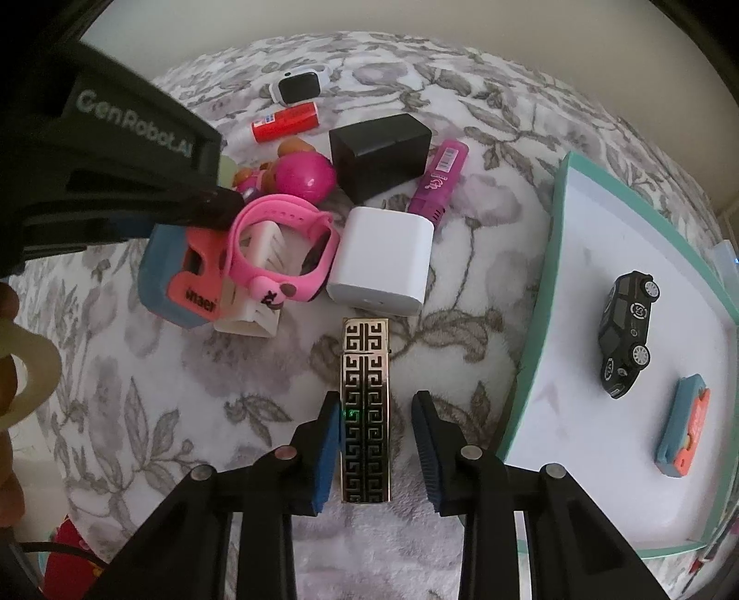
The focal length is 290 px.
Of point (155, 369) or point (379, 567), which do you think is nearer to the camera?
point (379, 567)

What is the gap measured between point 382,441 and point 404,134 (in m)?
0.15

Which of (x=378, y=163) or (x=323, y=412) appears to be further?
(x=378, y=163)

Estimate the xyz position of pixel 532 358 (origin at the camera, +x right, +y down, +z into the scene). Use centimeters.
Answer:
(6.8, 1.4, 10.8)

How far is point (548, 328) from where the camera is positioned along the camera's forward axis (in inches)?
4.01

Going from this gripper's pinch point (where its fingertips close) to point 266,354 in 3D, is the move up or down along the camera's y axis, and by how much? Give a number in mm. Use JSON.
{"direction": "up", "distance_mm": 22}

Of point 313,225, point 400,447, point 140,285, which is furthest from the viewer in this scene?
point 313,225

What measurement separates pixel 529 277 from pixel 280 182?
0.14 m

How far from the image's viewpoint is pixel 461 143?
0.16 meters

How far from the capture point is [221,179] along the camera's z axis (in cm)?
12.2

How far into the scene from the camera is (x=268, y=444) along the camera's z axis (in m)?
0.12

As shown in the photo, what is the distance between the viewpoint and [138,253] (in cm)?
15.9

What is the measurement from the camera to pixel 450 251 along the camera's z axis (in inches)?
5.80

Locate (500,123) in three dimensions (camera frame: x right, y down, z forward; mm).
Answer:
(108, -173, 180)

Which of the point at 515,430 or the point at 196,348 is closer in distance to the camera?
the point at 515,430

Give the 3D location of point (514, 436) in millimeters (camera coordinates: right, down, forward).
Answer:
(53, 42, 92)

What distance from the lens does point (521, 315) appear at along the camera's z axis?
0.444ft

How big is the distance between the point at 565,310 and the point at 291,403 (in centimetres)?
15.2

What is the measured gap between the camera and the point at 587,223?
0.15 m

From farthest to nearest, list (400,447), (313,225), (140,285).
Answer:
(313,225), (400,447), (140,285)

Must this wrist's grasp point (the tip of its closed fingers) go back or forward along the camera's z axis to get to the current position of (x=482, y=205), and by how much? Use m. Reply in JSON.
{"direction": "forward", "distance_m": 0.026}

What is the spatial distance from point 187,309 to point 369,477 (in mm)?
99

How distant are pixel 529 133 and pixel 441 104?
8.1 cm

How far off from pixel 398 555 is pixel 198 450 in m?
0.12

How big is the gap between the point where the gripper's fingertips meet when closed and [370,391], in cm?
1.9

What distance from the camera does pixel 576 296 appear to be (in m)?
0.13

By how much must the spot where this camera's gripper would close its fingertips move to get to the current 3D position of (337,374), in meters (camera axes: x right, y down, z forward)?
(-0.018, -0.013, 0.002)
